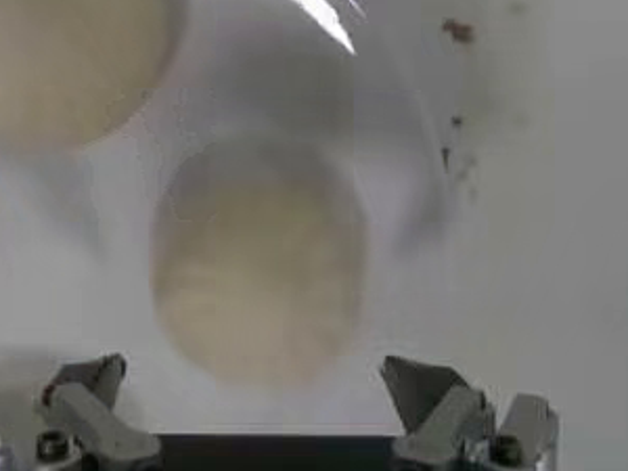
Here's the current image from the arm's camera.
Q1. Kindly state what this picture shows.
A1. The picture shows a blurry close view of two pale, rounded, bun-like items on a whitish background.

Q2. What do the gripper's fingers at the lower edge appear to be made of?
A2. Hard plastic or metal.

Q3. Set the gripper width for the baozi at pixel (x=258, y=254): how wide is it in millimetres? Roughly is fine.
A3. I'd say 85 mm.

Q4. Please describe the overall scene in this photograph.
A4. Two rounded, beige objects resembling buns are set against a pale, whitish background, one near the centre and the other partly cut off at the upper left. The view is blurry, with a bright glare near the top and a few small dark reddish-brown specks towards the upper right.

